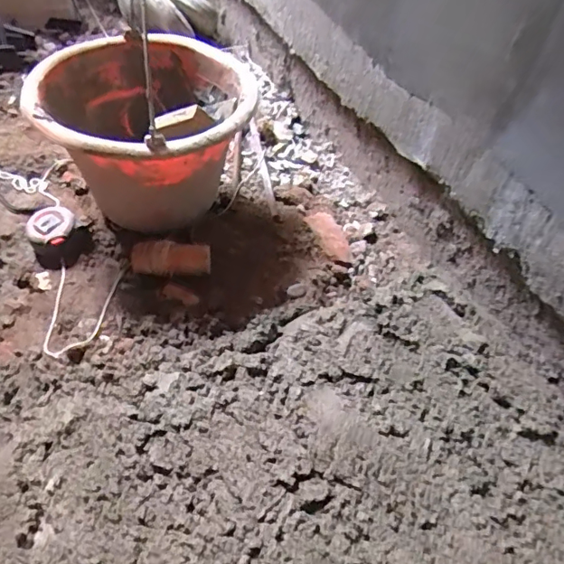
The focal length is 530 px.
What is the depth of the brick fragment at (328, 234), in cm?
69.9
